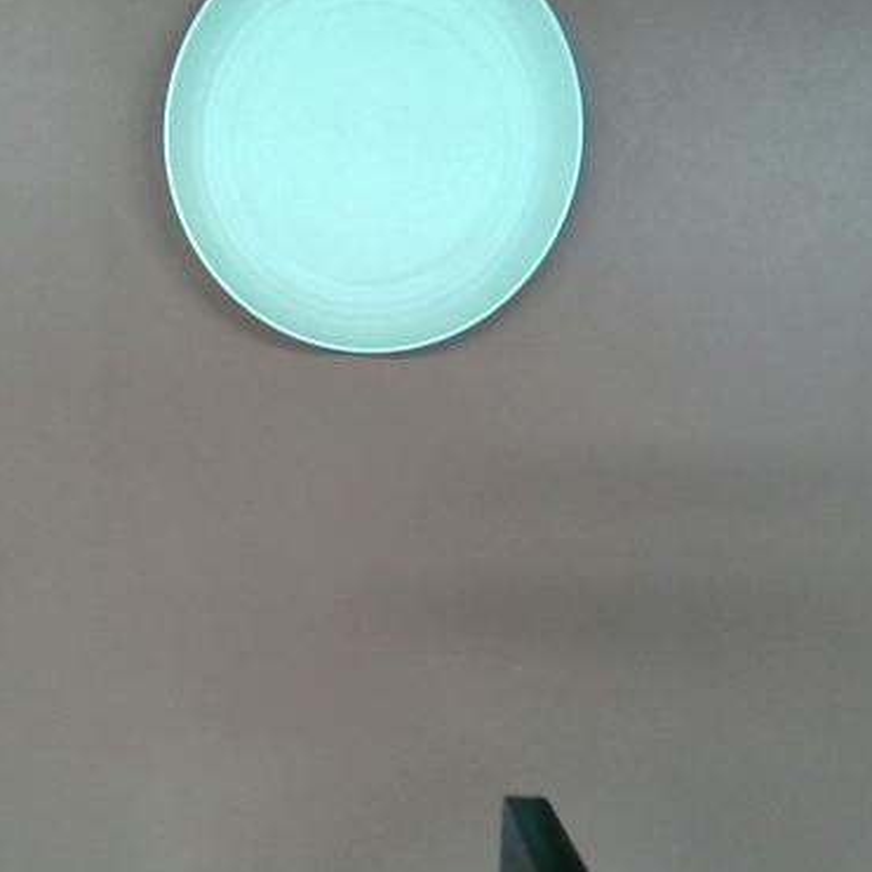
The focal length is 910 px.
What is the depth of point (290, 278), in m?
0.523
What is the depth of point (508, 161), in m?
0.510
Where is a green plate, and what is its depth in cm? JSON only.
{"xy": [370, 132], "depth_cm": 50.6}
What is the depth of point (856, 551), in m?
0.578
